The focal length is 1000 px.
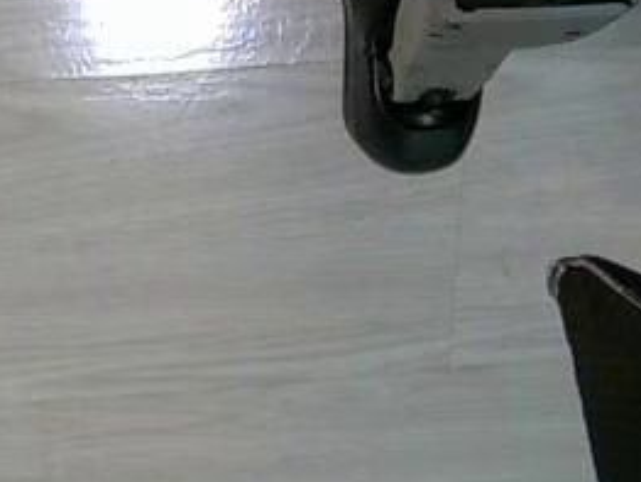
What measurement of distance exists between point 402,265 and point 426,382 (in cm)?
8.0

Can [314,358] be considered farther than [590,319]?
Yes

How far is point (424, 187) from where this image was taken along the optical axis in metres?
0.543

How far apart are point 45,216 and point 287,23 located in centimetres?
16.0

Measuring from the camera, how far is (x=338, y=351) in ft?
1.898

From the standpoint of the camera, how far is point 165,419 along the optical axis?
0.575m

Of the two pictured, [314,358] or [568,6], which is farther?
[314,358]

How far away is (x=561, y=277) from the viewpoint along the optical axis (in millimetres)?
120

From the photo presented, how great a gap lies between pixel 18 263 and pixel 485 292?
25.8 centimetres

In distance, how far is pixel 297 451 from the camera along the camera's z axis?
60.4 cm

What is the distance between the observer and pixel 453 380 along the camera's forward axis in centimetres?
60.4

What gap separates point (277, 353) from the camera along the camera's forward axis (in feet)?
1.873

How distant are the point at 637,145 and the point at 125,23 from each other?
27.8 centimetres

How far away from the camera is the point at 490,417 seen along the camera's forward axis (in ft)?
2.039

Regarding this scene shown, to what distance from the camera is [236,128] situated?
50.7 cm

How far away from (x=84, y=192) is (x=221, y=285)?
9.1 centimetres

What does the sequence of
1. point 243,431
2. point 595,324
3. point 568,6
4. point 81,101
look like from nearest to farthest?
1. point 595,324
2. point 568,6
3. point 81,101
4. point 243,431

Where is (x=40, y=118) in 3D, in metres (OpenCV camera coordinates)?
(-0.140, -0.061, 0.484)

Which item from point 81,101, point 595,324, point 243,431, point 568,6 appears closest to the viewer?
point 595,324

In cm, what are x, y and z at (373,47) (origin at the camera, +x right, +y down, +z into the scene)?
(2.4, -9.1, 46.8)

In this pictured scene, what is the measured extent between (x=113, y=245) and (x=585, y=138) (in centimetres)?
25.5

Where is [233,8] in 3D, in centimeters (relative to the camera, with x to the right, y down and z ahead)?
(-4.2, -11.3, 47.8)
